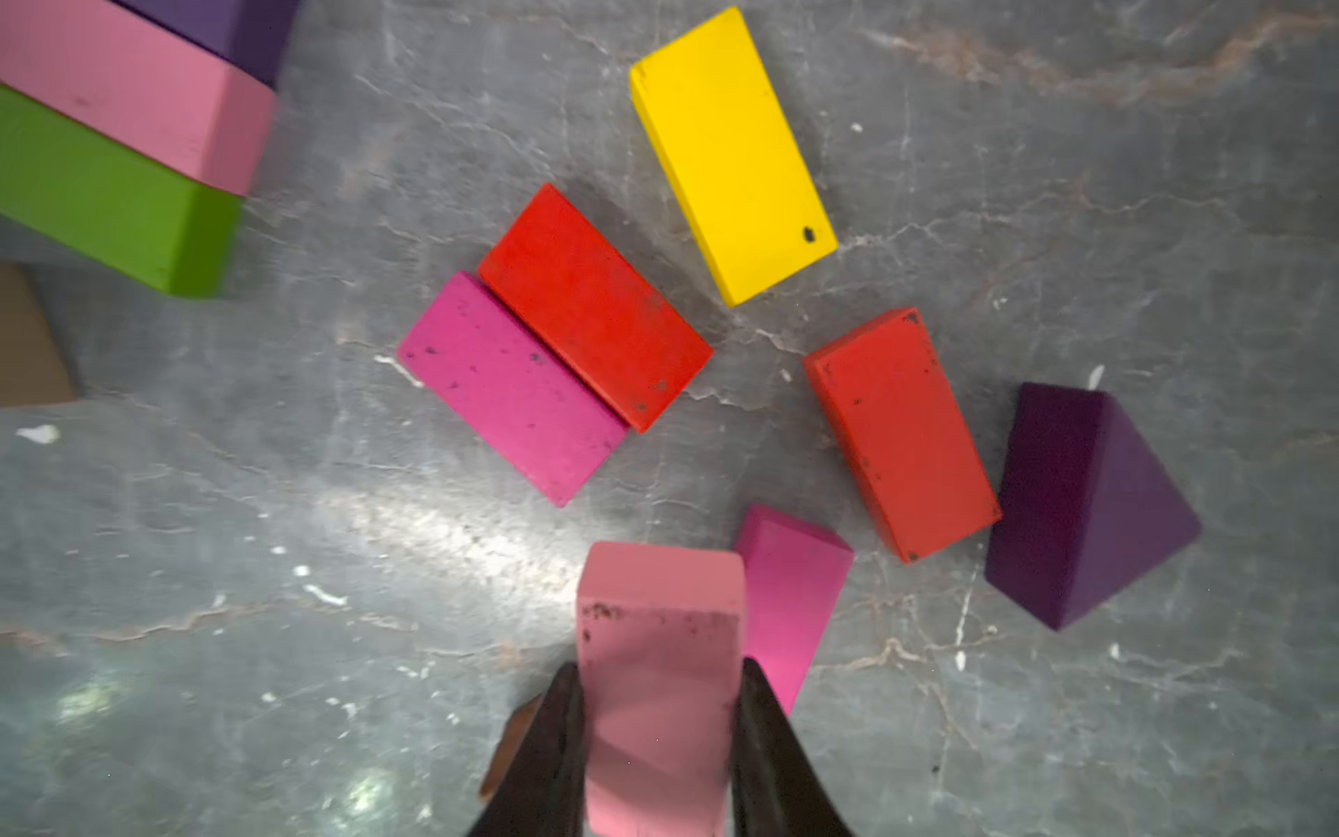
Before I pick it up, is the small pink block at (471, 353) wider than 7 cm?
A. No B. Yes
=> A. No
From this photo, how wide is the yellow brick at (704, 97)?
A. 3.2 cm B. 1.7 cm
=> A. 3.2 cm
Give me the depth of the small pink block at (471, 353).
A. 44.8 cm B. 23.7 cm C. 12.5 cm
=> C. 12.5 cm
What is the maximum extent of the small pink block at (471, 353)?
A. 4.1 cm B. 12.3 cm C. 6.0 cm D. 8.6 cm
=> C. 6.0 cm
